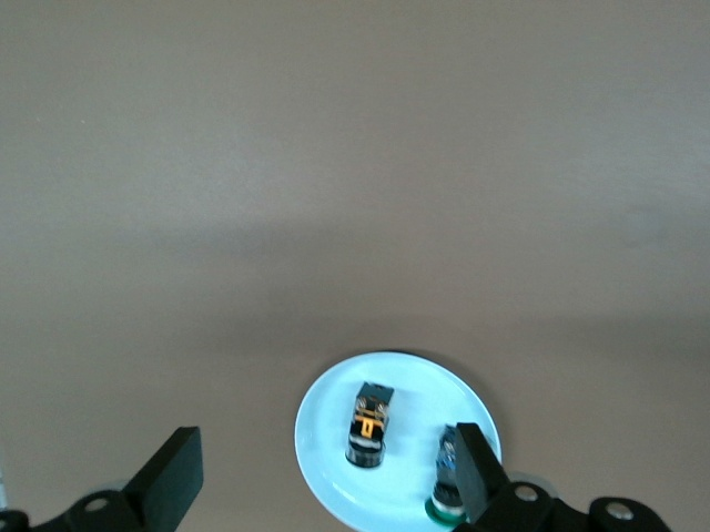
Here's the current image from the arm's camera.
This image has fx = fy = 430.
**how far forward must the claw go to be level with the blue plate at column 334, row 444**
231 mm.

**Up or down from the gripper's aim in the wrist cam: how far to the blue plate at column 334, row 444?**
Target offset 123 mm down.

